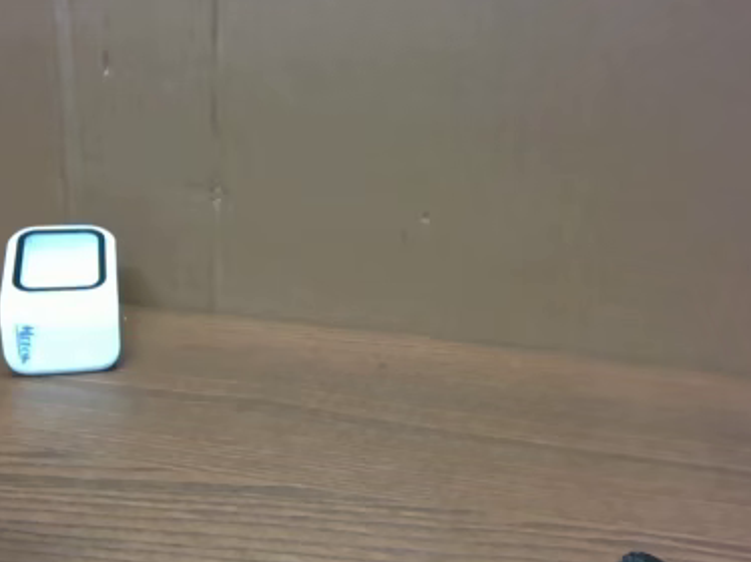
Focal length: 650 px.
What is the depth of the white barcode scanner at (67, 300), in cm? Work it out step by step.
Physical size ≈ 8.8 cm
Edge pixels: (1, 300), (117, 300)
Apparent size = 117 - 1 = 116 px
Depth = focal length * physical size / apparent size = 650 * 8.8 / 116 = 49.3 cm
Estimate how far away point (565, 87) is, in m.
0.514
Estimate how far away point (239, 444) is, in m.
0.448
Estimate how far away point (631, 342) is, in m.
0.591
